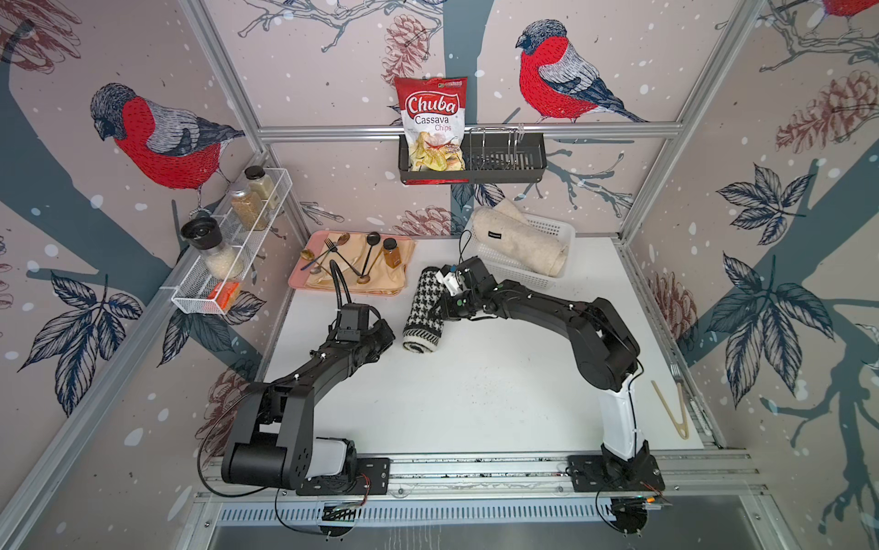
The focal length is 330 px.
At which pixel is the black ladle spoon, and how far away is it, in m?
(373, 239), 1.216 m
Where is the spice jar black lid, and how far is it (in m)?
(259, 183), 0.821 m
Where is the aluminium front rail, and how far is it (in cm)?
(460, 478), 75.8 cm
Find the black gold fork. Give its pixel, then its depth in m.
(329, 244), 1.202 m
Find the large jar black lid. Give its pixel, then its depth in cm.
(203, 233), 64.7 cm
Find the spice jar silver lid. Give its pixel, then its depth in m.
(248, 207), 0.763 m
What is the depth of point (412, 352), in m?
0.89
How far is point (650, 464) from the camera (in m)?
0.76
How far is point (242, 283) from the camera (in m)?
0.71
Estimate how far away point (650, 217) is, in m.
1.16
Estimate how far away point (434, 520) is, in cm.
70.0
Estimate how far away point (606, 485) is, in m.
0.73
